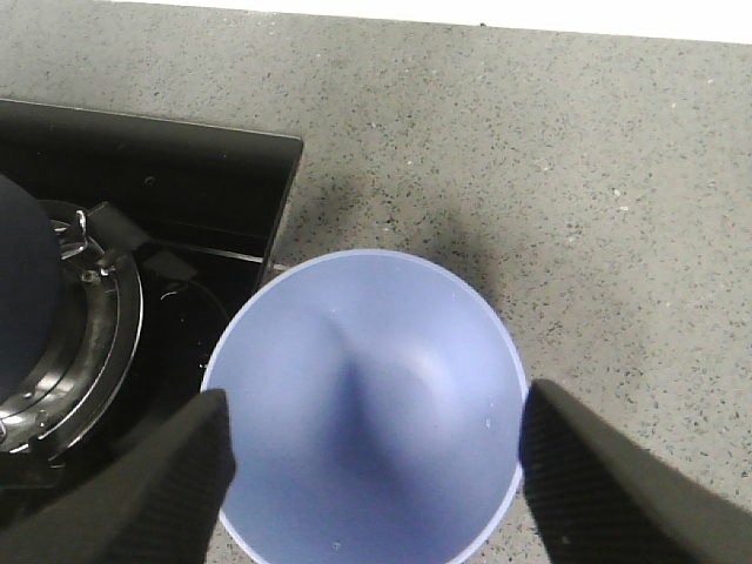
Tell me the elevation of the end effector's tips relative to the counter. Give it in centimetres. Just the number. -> 20.8
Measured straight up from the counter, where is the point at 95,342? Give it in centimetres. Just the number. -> 1.6
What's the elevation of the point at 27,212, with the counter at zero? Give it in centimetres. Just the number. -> 9.2
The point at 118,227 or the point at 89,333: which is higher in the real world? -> point at 118,227
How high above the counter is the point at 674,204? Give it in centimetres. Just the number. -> 0.0
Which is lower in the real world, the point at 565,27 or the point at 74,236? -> point at 565,27
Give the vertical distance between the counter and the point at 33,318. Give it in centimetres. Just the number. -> 8.5
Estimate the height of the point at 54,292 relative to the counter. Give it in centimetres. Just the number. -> 7.5
